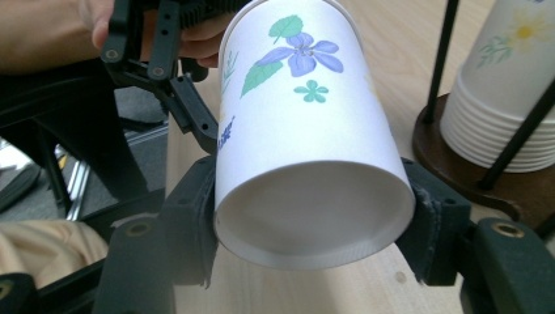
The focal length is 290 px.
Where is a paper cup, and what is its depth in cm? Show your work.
Position in the image: (314, 196)
Edge pixels: (220, 134), (390, 134)
Size in the image = 390 - 220 = 170 px
Actual size ≈ 4.3 cm
Depth = focal length × actual size / size in the image = 290 × 4.3 / 170 = 7.3 cm
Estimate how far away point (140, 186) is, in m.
0.494
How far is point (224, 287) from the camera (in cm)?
18.6
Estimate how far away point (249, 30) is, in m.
0.085
